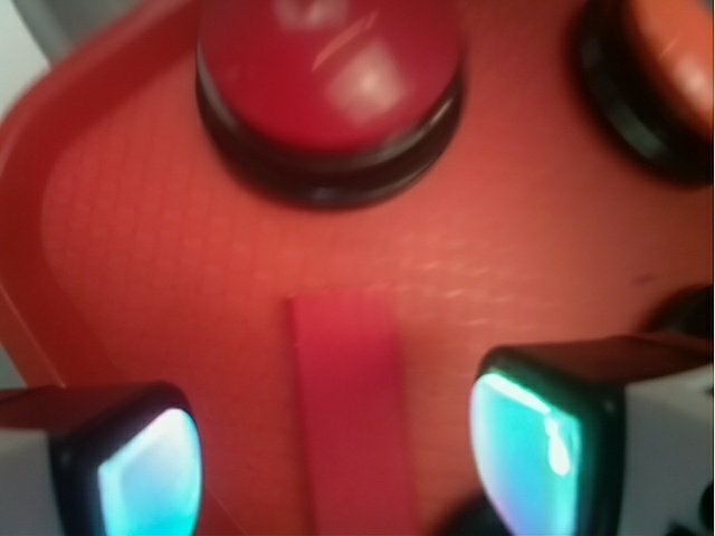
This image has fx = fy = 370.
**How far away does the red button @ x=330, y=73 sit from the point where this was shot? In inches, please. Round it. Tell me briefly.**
Around 4 inches.

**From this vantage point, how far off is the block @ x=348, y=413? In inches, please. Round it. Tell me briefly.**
Roughly 4 inches from the viewpoint.

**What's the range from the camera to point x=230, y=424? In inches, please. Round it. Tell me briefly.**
Depth: 4 inches.

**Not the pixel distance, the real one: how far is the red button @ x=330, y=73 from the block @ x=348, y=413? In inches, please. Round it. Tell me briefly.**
roughly 4 inches

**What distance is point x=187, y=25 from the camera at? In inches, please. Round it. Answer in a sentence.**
The depth is 5 inches.

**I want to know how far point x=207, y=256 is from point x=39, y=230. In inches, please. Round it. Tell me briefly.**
2 inches

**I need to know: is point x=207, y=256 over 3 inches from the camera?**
Yep

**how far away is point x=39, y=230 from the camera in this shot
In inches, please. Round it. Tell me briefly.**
Roughly 5 inches.

